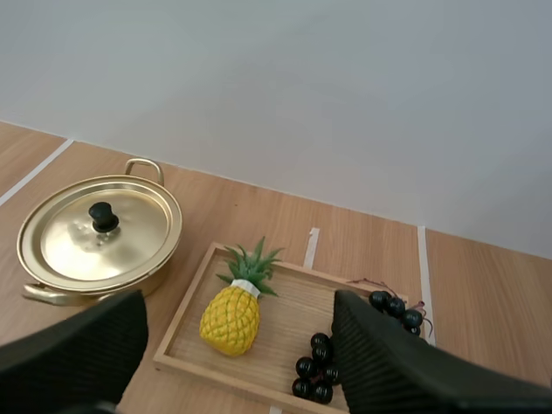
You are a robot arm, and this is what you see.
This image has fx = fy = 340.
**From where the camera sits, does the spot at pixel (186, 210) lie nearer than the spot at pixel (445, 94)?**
No.

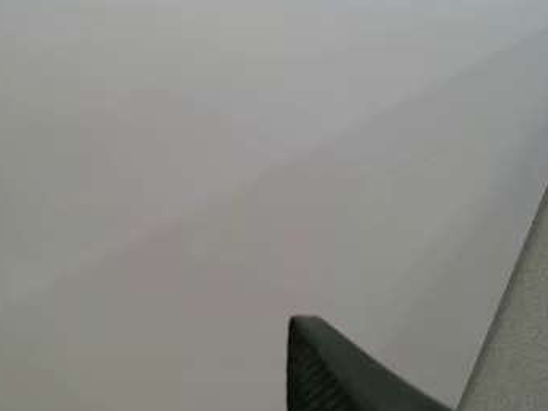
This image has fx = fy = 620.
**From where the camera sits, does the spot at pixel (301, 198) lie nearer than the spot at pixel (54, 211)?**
No.

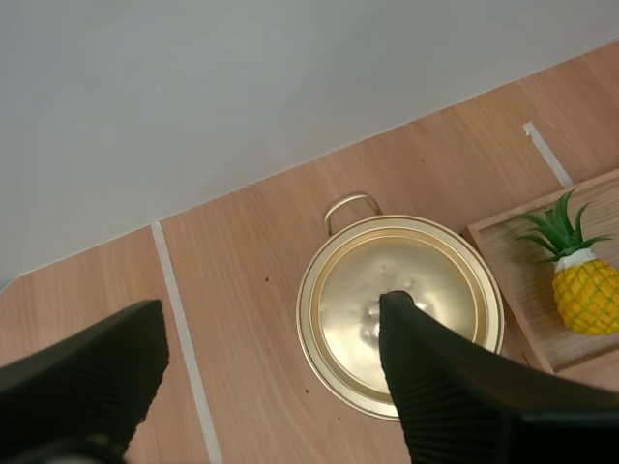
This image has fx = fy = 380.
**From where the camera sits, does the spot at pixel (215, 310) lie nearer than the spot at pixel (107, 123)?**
No.

